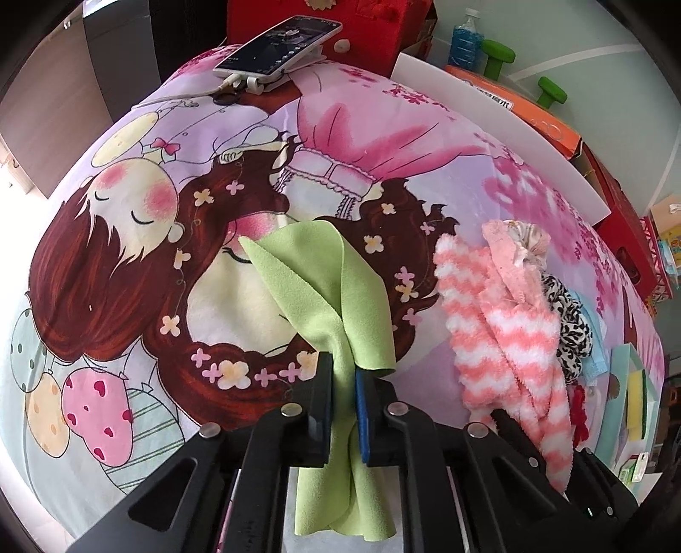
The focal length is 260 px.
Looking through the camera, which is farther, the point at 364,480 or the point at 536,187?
the point at 536,187

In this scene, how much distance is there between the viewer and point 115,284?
4.46 inches

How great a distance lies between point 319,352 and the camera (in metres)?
0.117

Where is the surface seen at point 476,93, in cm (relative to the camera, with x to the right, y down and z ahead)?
(17.9, -25.9, 23.1)

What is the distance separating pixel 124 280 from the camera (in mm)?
115

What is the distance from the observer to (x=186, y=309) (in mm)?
122

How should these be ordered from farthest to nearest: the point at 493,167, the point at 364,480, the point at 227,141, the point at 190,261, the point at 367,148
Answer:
the point at 493,167 > the point at 367,148 > the point at 227,141 > the point at 190,261 > the point at 364,480

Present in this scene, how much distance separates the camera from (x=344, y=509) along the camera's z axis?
0.313ft

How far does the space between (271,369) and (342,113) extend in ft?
0.706

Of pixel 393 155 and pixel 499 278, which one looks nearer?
pixel 499 278

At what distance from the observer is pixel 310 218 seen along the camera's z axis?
15.0cm

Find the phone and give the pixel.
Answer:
[279,45]

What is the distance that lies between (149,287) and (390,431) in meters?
0.139

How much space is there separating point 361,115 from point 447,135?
0.303 ft

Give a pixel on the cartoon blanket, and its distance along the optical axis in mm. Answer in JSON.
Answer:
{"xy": [128, 264], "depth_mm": 118}

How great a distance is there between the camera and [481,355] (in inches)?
4.96

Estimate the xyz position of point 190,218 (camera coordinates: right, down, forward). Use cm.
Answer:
(-8.9, -4.4, 13.3)

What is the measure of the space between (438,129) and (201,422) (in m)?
0.308

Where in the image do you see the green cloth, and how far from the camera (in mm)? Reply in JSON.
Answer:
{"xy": [328, 289], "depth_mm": 126}

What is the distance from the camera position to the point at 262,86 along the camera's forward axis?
19.1cm
